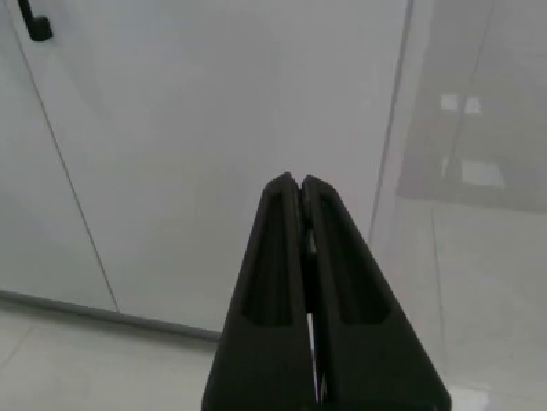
Depth-wise, of point (427, 175) and point (181, 122), the nearer is point (181, 122).
Point (200, 64) and point (139, 191) sit about 203 mm from each other.
Of point (139, 191) and point (441, 341), the more remote from the camera is point (441, 341).
